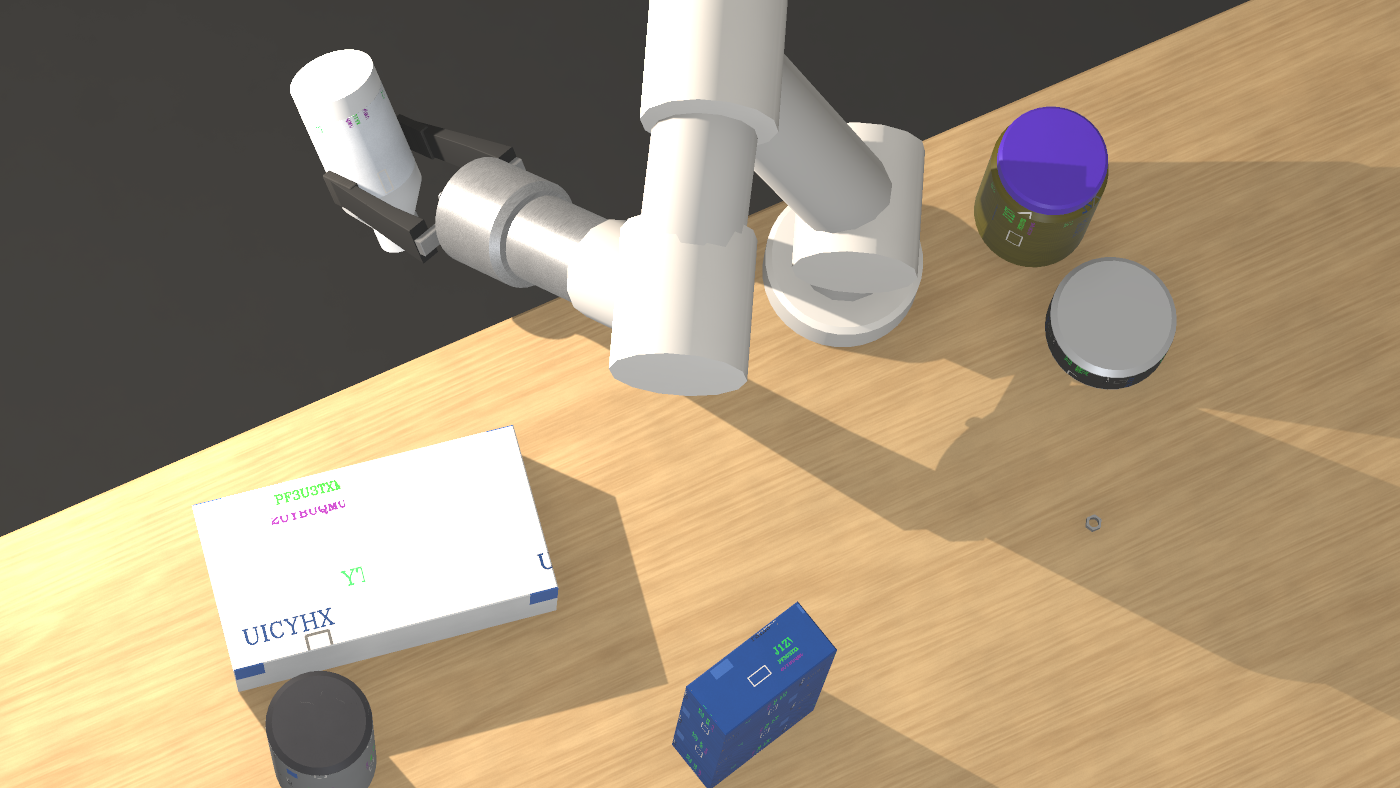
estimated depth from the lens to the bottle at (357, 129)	2.5 metres.
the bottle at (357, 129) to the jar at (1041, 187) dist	0.4 metres.
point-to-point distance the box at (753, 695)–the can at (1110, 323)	0.4 metres.
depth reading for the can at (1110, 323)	2.6 metres.
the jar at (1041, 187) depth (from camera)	2.6 metres.
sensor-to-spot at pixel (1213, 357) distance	2.7 metres.
